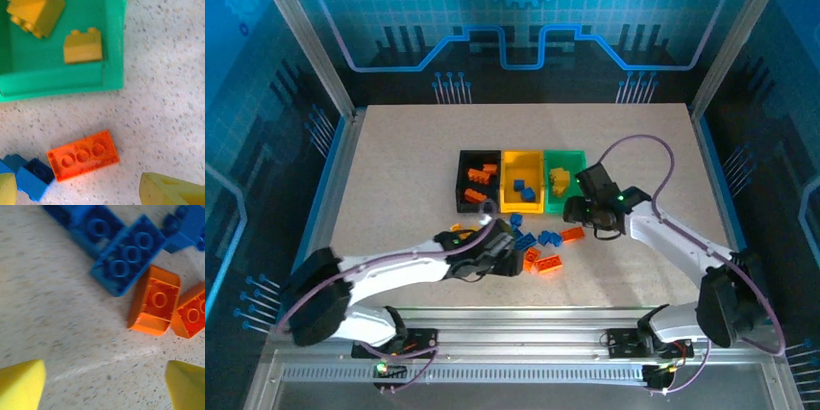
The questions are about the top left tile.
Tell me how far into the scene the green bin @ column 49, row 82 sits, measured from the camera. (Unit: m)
0.162 m
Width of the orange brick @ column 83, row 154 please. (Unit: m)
0.032 m
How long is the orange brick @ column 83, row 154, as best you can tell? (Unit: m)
0.064 m
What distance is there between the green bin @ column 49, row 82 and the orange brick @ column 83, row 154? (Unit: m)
0.076 m
